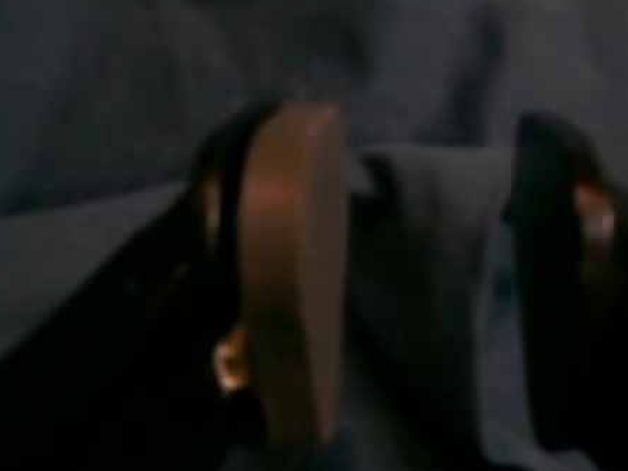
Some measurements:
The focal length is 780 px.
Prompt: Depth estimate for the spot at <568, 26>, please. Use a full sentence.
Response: In this image, the depth of the spot at <568, 26> is roughly 18.5 centimetres.

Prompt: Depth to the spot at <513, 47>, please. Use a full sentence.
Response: The distance between the camera and the spot at <513, 47> comes out to 18.7 centimetres.

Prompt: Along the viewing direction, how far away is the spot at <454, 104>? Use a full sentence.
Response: The range from the camera to the spot at <454, 104> is 18.7 centimetres.

